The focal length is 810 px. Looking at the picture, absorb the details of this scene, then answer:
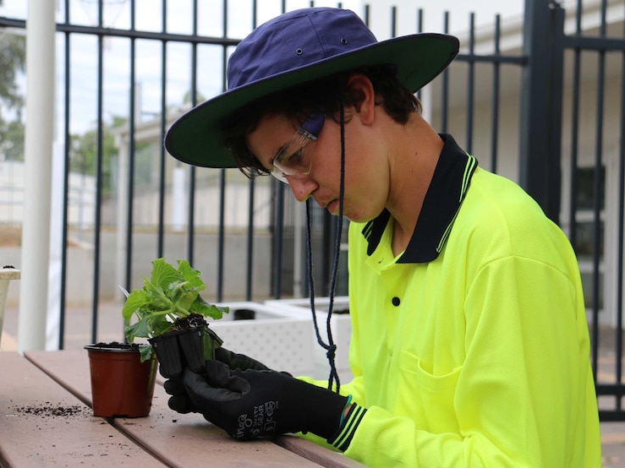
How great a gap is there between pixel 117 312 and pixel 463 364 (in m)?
11.3

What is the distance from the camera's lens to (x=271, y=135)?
1.47 meters

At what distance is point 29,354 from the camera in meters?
2.12

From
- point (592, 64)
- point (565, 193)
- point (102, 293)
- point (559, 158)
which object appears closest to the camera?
point (559, 158)

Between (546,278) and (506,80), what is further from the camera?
(506,80)

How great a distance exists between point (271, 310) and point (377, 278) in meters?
1.71

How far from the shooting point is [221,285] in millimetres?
4069

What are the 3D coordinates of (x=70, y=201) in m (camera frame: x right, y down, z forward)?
(-4.07, -0.55, 13.77)

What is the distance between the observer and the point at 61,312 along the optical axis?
11.8 feet

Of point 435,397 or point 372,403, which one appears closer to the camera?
point 435,397

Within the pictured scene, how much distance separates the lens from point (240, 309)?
333 cm

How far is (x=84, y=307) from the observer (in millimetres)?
13376

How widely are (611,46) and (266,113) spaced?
335 centimetres

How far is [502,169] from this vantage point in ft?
35.1

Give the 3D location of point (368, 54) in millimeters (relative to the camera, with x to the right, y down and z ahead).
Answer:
(96, -308, 1398)

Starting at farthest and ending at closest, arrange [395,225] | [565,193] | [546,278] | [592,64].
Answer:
[565,193] > [592,64] > [395,225] > [546,278]

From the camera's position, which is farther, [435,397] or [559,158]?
[559,158]

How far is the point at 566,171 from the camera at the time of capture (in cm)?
985

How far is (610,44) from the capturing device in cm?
426

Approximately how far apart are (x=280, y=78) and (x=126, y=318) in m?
0.47

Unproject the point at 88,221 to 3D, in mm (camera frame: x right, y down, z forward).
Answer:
(-4207, -230, 15362)

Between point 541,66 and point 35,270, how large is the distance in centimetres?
268

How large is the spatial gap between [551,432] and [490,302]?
0.21 metres
